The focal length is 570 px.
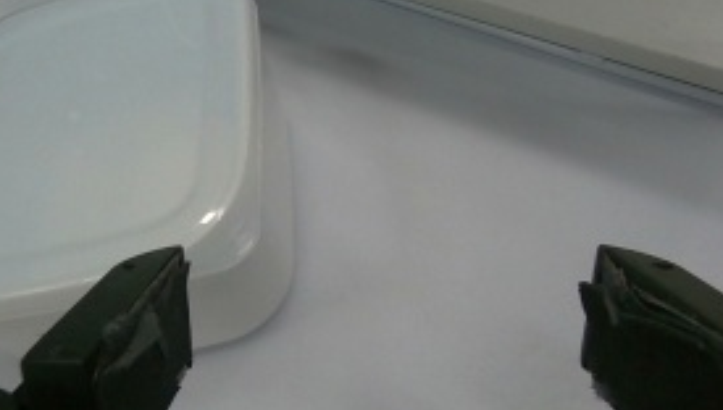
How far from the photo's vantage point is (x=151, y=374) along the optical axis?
3.02 inches

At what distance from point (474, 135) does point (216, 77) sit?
10.0 centimetres

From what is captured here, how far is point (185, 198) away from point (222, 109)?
3.3cm

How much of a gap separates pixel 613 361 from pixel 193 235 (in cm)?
9.4

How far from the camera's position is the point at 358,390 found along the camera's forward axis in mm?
174

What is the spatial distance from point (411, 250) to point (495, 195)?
0.036 m

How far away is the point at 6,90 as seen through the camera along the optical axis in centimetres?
19.0

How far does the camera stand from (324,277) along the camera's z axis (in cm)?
19.9

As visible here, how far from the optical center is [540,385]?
0.166 m

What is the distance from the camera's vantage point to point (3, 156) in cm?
17.3

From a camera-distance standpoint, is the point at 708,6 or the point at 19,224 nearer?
the point at 19,224

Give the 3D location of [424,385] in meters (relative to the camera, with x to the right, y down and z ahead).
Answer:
(0.019, 0.055, 0.172)

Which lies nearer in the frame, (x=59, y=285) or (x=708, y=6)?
(x=59, y=285)

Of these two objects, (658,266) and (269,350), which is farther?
(269,350)

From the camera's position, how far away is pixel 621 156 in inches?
8.04

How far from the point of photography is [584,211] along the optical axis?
19.5 cm

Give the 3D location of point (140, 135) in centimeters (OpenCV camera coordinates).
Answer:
(-6.5, -2.0, 16.6)
